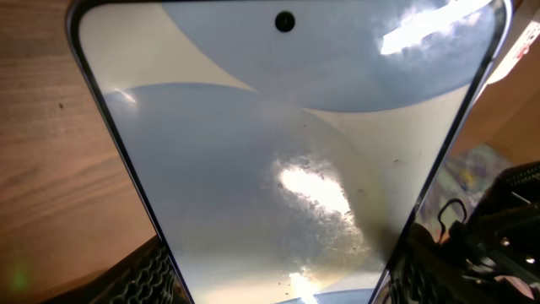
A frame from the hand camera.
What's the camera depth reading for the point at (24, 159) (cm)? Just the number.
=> 18.8
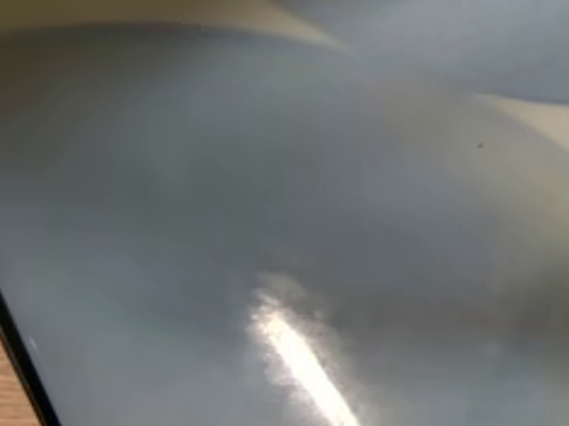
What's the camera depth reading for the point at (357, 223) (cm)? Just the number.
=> 6.7
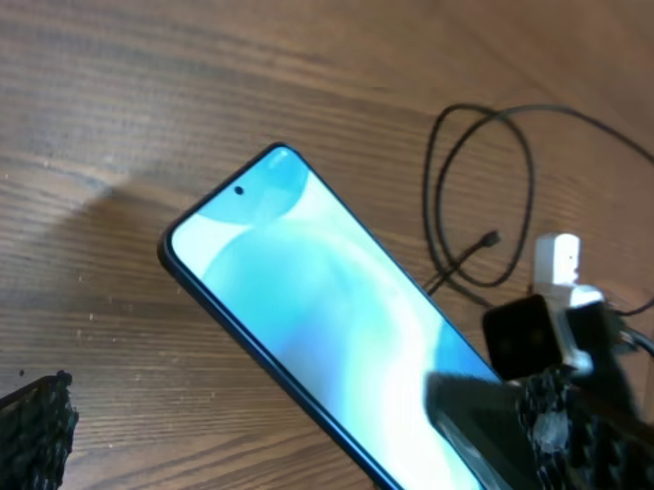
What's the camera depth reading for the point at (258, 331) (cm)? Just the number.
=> 13.4
